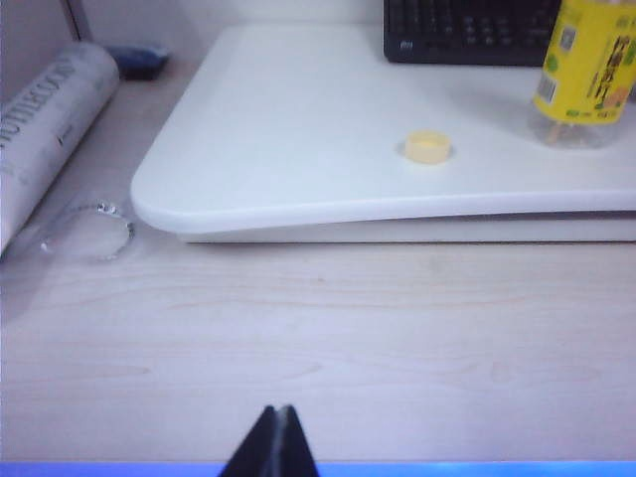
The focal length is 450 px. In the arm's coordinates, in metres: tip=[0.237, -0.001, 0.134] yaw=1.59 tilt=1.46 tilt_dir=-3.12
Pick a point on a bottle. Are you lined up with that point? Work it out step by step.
Bottle: at (588, 75)
Where the gripper would land, going straight down: below the picture
Offset right in the picture ≈ 0.191 m
Offset up in the picture ≈ 0.277 m
Picture right, in the arm's axes = (cos(yaw), sin(yaw)) = (cos(1.59), sin(1.59)) = (-0.019, 1.000)
Picture up, in the arm's axes = (-sin(yaw), cos(yaw)) = (-1.000, -0.019)
Move = offset right × picture right + offset up × picture up = 0.191 × (-0.019, 1.000) + 0.277 × (-1.000, -0.019) = (-0.281, 0.186) m
Goal = tip + move = (0.237, -0.001) + (-0.281, 0.186) = (-0.044, 0.185) m
Distance to move = √((-0.281)² + 0.186²) = 0.337 m
Lined up (within 0.02 m)? 0.337 ≥ 0.02, so no
